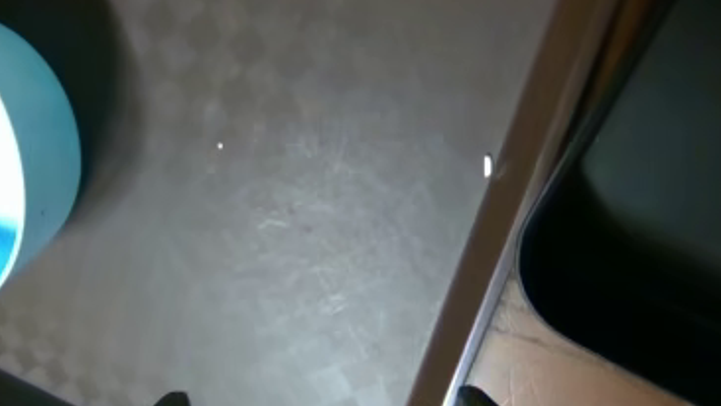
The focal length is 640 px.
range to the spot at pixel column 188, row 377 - 10.4 inches
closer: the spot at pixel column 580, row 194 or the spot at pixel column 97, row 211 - The spot at pixel column 580, row 194
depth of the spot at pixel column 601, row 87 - 7.5 inches
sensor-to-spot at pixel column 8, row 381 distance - 11.6 inches
